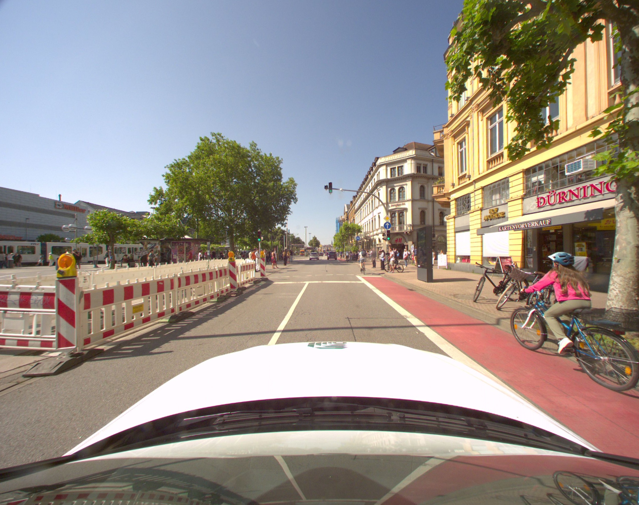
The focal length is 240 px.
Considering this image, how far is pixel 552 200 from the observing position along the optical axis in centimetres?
972

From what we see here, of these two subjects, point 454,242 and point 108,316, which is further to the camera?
point 454,242

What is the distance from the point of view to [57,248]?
35153 mm

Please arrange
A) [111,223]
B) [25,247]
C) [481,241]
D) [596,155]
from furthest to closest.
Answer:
[25,247] > [111,223] > [481,241] > [596,155]

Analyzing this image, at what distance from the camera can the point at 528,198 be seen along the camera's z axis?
10.9 metres

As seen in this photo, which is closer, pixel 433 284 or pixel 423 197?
pixel 433 284

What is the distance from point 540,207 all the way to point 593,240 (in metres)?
2.75

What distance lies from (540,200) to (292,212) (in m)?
27.5

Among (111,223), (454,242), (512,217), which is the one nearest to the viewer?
(512,217)

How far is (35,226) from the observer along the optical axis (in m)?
54.5

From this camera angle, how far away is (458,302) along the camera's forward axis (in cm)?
673

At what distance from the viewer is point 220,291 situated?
8169 mm

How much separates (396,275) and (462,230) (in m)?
6.31

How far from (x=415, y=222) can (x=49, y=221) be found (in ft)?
272

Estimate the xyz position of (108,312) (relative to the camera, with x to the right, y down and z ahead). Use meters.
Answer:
(-3.76, 1.05, 4.18)

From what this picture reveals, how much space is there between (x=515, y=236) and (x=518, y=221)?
110 inches

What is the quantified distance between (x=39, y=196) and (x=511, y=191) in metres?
99.8

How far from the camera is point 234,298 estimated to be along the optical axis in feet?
27.8

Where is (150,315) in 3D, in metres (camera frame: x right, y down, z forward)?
(-3.68, 1.35, 5.07)

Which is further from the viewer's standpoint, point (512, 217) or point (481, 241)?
point (481, 241)

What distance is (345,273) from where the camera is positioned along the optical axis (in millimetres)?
16283

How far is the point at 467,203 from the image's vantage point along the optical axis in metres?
17.0

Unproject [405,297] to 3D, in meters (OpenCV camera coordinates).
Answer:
(2.67, 1.50, 7.80)
